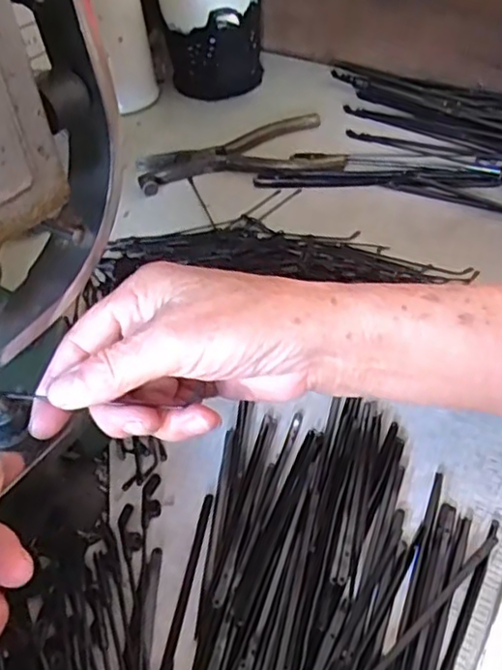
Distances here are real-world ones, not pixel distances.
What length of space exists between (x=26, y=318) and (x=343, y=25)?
1.593ft

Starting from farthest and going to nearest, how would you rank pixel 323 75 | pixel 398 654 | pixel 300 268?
1. pixel 323 75
2. pixel 300 268
3. pixel 398 654

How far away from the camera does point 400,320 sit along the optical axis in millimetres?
260

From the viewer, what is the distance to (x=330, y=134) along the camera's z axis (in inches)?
20.82

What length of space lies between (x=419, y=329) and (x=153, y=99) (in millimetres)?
426

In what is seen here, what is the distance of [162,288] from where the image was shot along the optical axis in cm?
26.4

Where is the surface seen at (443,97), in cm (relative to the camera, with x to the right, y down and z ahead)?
(16.4, -20.2, 53.5)

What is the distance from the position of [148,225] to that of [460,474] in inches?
11.39

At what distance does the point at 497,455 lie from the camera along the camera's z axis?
1.002 ft

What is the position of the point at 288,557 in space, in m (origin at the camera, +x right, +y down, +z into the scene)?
(0.016, 0.093, 0.274)

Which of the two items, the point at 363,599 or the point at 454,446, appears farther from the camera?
the point at 454,446

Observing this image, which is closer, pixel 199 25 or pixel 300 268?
pixel 300 268

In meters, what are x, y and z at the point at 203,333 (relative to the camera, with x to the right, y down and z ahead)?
(-0.018, -0.001, 0.247)

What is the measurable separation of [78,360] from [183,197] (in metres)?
0.24

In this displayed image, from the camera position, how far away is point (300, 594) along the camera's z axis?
263 millimetres

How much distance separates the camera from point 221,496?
0.30 meters

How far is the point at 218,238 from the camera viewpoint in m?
0.44

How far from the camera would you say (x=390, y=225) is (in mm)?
440

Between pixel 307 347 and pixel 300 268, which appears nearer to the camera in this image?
pixel 307 347

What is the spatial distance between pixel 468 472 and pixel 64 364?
0.19 metres

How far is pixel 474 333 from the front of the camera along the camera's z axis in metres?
0.27

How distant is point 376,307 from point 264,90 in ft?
1.36

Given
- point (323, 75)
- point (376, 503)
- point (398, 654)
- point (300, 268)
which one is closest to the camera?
point (398, 654)
